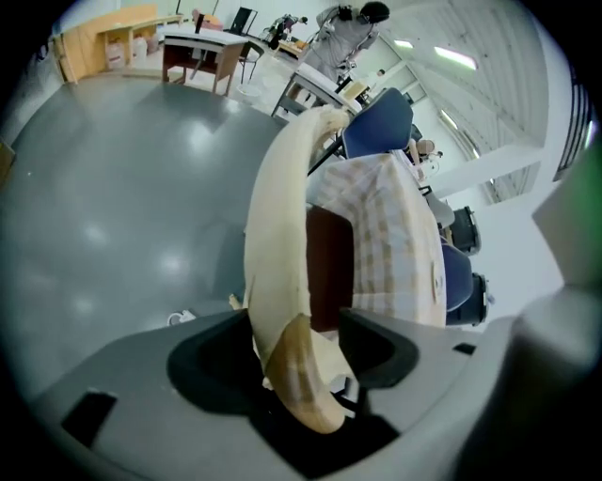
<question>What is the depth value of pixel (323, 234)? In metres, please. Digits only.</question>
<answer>0.429</answer>
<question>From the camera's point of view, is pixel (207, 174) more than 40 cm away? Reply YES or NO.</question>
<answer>YES.</answer>
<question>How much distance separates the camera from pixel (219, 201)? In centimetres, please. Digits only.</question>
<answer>66.5</answer>
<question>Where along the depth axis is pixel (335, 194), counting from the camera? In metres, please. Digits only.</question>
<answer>0.493</answer>
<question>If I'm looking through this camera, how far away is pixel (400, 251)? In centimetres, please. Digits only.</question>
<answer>27.6</answer>
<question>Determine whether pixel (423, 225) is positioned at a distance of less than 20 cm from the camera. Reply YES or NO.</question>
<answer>NO.</answer>
